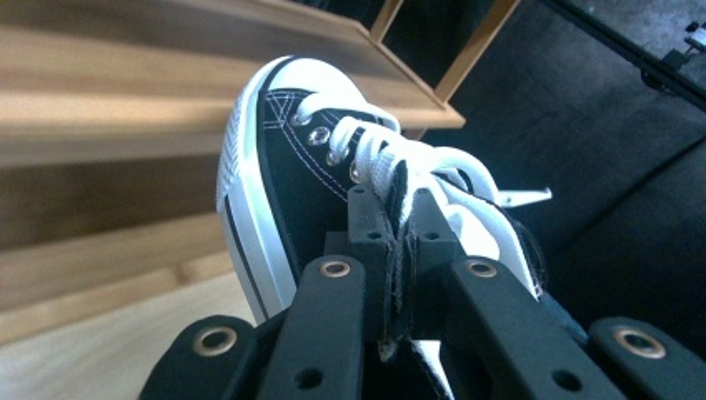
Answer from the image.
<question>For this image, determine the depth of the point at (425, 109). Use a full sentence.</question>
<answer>The camera is separated from the point at (425, 109) by 410 mm.</answer>
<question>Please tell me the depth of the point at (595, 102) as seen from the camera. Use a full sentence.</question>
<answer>From where the picture was taken, the point at (595, 102) is about 1124 mm away.</answer>
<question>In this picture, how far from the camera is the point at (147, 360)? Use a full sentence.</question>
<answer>The point at (147, 360) appears at a camera distance of 276 mm.</answer>
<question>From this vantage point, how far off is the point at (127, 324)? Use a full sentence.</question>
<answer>The range from the camera to the point at (127, 324) is 287 mm.</answer>
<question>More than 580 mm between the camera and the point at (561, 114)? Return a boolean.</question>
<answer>true</answer>
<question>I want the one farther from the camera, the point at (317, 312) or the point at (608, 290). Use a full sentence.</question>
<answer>When the point at (317, 312) and the point at (608, 290) are compared by camera distance, the farther is the point at (608, 290).</answer>
